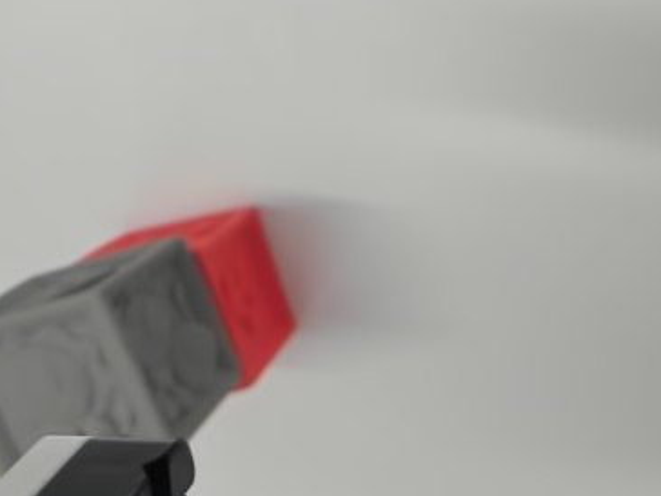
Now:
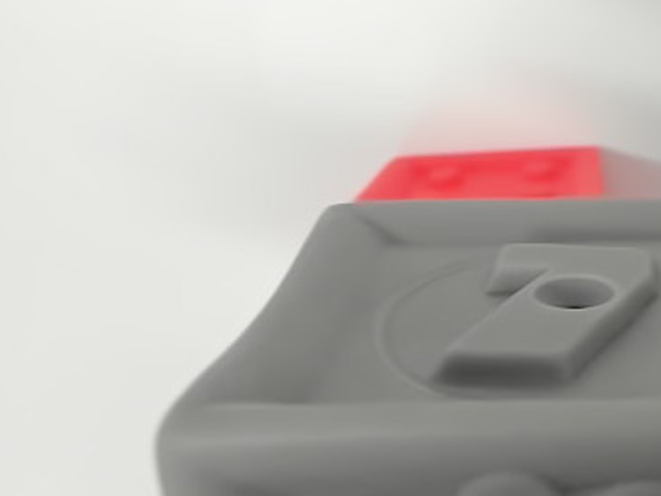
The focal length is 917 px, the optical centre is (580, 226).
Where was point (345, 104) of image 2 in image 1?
[83, 205]
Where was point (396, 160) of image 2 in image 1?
[122, 236]
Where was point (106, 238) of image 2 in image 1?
out of view
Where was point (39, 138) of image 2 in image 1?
out of view
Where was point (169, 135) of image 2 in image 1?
out of view
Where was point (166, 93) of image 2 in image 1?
out of view
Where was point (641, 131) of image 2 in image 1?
[278, 191]
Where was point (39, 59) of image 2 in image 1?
out of view
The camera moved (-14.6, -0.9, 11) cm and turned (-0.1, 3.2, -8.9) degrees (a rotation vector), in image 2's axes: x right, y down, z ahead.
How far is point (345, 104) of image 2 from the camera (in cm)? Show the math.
In image 1: (83, 205)
Lens distortion: small
With the camera's turn undone = (83, 205) rotated by (0.1, -3.2, 8.9) degrees = (25, 119)
Disparity in x = 25 − 345 = -320 px
Pixels from centre = 25 − 580 = -555 px
Depth = (focal length × move right − pixels from centre × move ahead) / disparity = (917 × (-14.6) − (-555) × 11) / (-320) = (-13388.2 − (-6105)) / (-320) = -7283.2 / (-320) = 22.8 cm
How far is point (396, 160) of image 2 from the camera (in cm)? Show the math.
In image 1: (122, 236)
Lens distortion: small
With the camera's turn undone = (122, 236) rotated by (0.1, -3.2, 8.9) degrees = (61, 158)
Disparity in x = 61 − 396 = -335 px
Pixels from centre = 61 − 580 = -519 px
Depth = (focal length × move right − pixels from centre × move ahead) / disparity = (917 × (-14.6) − (-519) × 11) / (-335) = (-13388.2 − (-5709)) / (-335) = -7679.2 / (-335) = 22.9 cm
